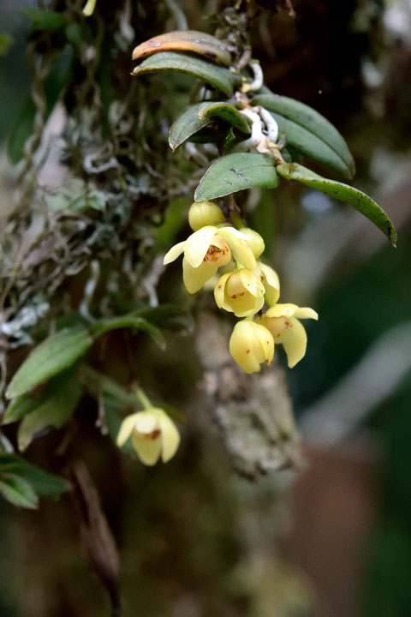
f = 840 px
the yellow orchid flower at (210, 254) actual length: 1.8 cm
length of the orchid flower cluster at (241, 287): 3.9 cm
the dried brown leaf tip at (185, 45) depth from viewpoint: 18.7 cm
